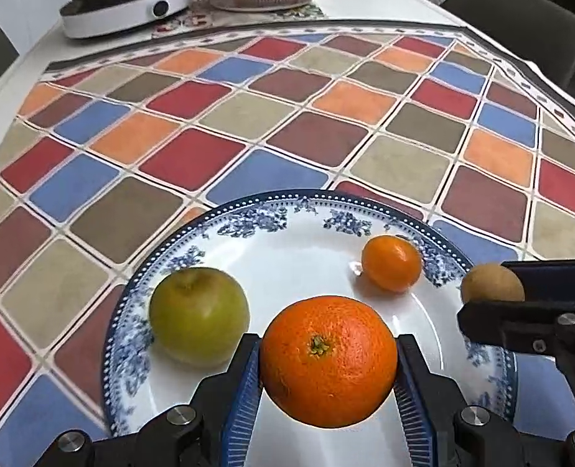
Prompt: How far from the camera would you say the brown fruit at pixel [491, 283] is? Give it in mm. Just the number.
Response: 130

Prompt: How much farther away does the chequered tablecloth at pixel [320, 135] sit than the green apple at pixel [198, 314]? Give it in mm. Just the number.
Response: 158

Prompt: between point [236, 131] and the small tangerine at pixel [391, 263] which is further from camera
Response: point [236, 131]

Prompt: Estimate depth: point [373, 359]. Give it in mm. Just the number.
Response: 95

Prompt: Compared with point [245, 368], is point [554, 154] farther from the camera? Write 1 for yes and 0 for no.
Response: 1

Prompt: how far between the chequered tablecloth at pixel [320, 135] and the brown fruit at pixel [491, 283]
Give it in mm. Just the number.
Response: 224

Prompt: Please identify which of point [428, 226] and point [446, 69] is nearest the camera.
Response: point [428, 226]

